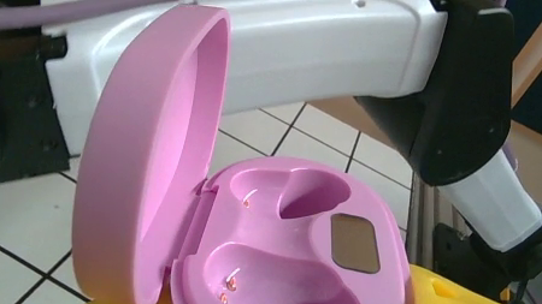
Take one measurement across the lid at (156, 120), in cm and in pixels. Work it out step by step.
Actual size ≈ 4.8 cm
Opposite edges: (106, 299), (188, 8)
Apparent size = √((188 - 106)² + (299 - 8)²) = 302 px
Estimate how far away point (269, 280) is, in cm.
7.9
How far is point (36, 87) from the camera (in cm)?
17.1
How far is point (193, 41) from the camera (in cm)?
7.4
